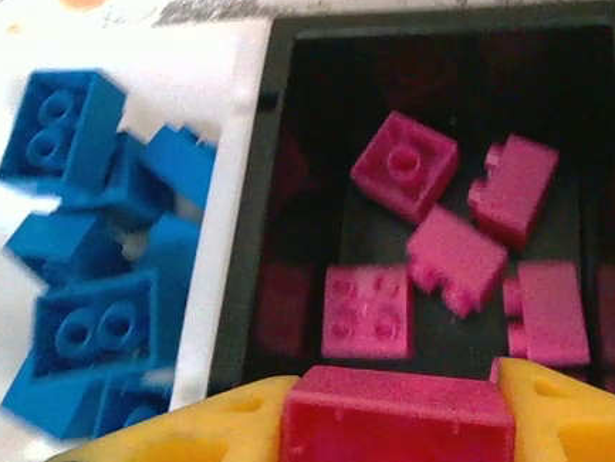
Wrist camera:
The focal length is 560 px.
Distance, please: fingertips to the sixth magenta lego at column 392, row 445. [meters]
Around 0.018 m, I'd say.

